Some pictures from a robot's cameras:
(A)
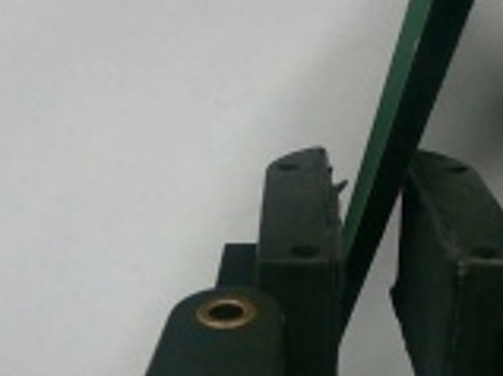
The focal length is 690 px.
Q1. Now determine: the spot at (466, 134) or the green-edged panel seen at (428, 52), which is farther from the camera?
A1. spot at (466, 134)

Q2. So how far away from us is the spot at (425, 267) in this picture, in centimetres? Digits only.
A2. 9.0

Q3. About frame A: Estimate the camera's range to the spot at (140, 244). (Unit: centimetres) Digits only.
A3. 19.2

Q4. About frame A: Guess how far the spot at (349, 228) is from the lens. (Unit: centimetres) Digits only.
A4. 10.1

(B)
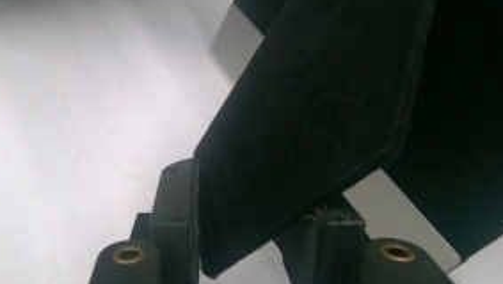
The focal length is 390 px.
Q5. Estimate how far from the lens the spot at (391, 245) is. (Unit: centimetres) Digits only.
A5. 7.3

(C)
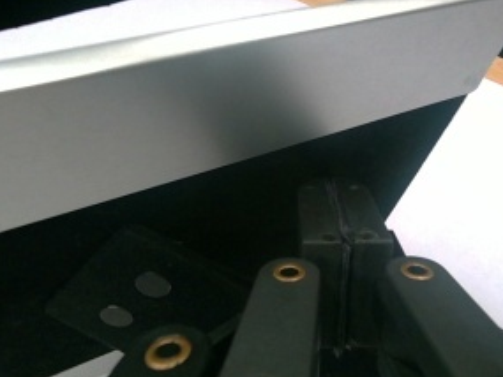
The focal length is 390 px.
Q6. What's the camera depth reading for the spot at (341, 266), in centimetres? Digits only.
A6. 7.7

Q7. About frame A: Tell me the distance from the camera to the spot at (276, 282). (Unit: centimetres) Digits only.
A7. 8.2

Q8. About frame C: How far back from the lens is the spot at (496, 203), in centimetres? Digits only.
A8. 22.5

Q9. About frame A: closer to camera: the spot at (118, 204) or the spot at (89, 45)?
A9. spot at (118, 204)

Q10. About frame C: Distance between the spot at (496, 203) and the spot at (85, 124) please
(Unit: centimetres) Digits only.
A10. 23.8

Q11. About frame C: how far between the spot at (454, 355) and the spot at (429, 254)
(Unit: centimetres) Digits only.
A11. 17.2

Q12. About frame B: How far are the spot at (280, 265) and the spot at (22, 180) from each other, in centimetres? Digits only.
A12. 11.9

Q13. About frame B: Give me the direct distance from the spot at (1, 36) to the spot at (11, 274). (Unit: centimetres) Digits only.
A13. 16.0

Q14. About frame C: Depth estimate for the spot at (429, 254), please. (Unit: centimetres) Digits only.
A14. 20.4

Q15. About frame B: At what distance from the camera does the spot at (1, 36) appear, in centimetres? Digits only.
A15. 22.6

